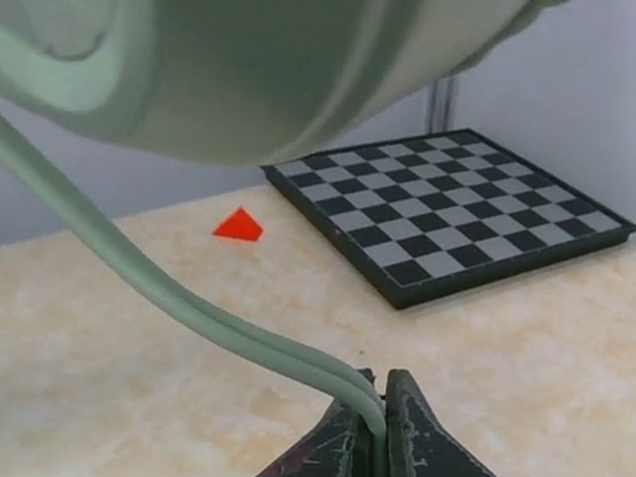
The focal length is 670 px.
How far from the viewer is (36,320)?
0.58m

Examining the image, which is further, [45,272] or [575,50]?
[575,50]

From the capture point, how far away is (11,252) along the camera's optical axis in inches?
26.28

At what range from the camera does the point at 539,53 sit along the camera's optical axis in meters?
0.81

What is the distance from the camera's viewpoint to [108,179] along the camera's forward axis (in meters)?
0.75

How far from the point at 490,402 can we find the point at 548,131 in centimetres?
44.8

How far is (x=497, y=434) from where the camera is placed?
46.2cm

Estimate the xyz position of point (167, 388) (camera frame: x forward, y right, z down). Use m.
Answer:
(0.506, -0.110, 0.112)

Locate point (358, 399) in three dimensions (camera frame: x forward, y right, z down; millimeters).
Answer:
(112, 7, 27)

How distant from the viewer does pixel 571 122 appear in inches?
31.08

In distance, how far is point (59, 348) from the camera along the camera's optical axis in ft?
1.79

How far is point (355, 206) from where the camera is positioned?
72.1cm

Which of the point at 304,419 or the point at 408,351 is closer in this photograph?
the point at 304,419

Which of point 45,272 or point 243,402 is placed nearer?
point 243,402

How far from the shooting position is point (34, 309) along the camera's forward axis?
58.8cm

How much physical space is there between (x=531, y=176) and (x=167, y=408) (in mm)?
521

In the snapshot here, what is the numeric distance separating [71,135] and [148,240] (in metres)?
0.14

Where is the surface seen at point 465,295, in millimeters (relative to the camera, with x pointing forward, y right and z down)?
(614, 139, 54)

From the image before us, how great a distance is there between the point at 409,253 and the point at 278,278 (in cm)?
12.7

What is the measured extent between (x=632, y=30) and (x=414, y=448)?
72.7 centimetres

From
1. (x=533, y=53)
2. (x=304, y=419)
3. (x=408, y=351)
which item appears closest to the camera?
(x=304, y=419)

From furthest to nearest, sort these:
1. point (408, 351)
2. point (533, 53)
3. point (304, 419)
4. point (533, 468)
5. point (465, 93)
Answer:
point (465, 93) → point (533, 53) → point (408, 351) → point (304, 419) → point (533, 468)

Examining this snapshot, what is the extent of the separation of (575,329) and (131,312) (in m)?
0.39
